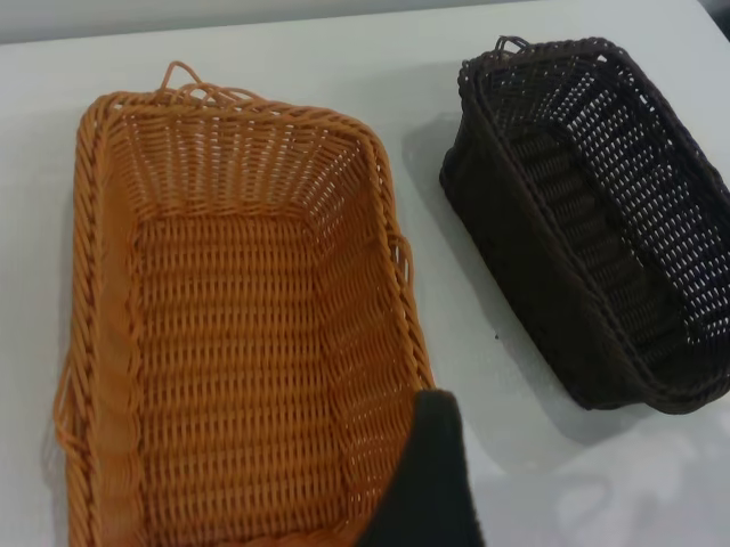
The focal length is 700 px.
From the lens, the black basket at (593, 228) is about 61 cm away.
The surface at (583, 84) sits 62 cm from the camera.
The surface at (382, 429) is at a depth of 43 cm.
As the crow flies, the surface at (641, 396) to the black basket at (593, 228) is 21 cm.
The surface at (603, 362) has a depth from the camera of 47 cm.
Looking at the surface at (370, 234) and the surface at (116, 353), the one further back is the surface at (370, 234).
